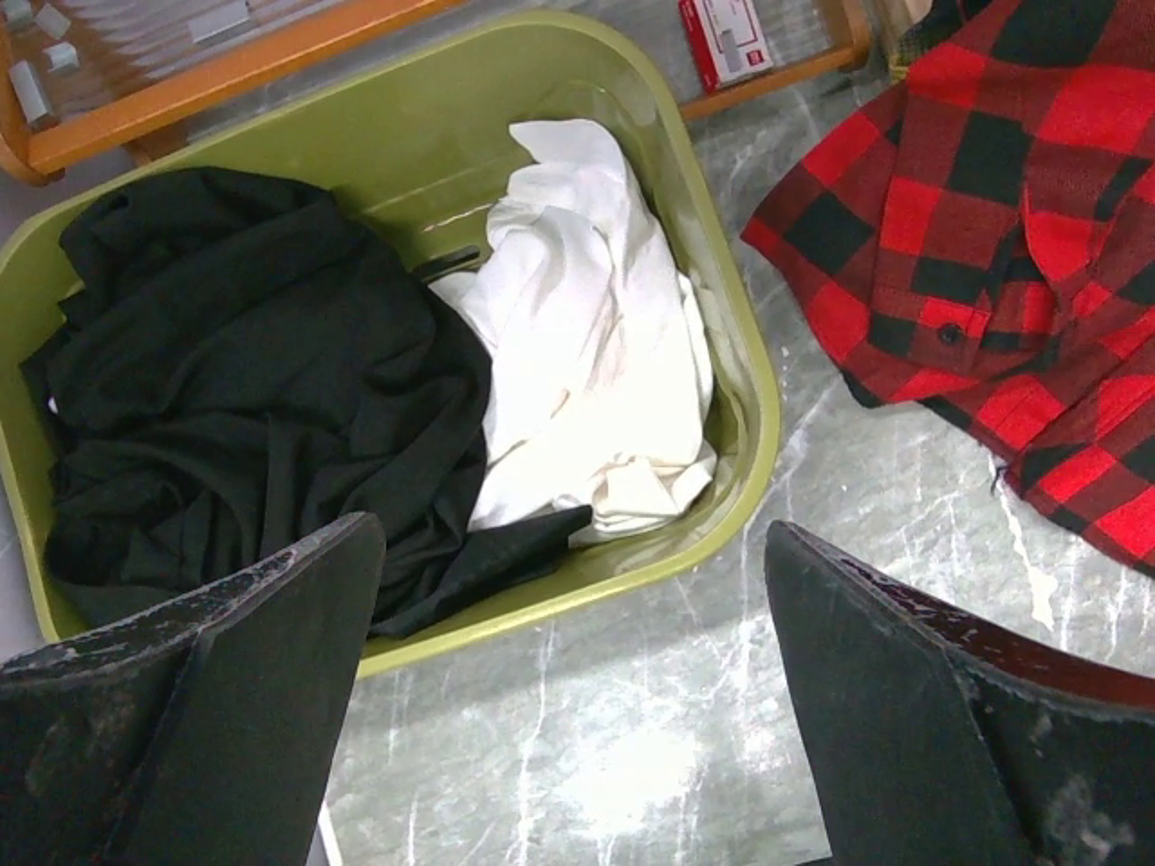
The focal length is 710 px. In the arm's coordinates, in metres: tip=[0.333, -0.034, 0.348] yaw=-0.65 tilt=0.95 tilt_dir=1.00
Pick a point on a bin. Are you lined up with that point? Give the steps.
Bin: pixel (410, 143)
Where the gripper would land, going straight down: (635, 503)
Error right in the image ≈ -0.127 m
Error up in the image ≈ 0.205 m
Image right, in the arm's axes = (cos(yaw), sin(yaw)) = (cos(-0.65), sin(-0.65)) = (0.796, -0.605)
Image up, in the arm's axes = (-sin(yaw), cos(yaw)) = (0.605, 0.796)
Move = error right × image right + error up × image up = -0.127 × (0.796, -0.605) + 0.205 × (0.605, 0.796) = (0.023, 0.240) m
New position = tip + move = (0.333, -0.034) + (0.023, 0.240) = (0.356, 0.206) m
Distance to move = √(0.023² + 0.240²) = 0.241 m
Lined up (within 0.02 m)? 0.241 ≥ 0.02, so no
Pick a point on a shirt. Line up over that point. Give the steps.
Shirt: pixel (960, 242)
Where the gripper would land, going straight down: (635, 503)
Error right in the image ≈ 0.171 m
Error up in the image ≈ 0.137 m
Image right, in the arm's axes = (cos(yaw), sin(yaw)) = (cos(-0.65), sin(-0.65)) = (0.796, -0.605)
Image up, in the arm's axes = (-sin(yaw), cos(yaw)) = (0.605, 0.796)
Move = error right × image right + error up × image up = 0.171 × (0.796, -0.605) + 0.137 × (0.605, 0.796) = (0.219, 0.006) m
New position = tip + move = (0.333, -0.034) + (0.219, 0.006) = (0.552, -0.028) m
Distance to move = √(0.219² + 0.006²) = 0.219 m
Lined up before the move (within 0.02 m)? 0.219 ≥ 0.02, so no
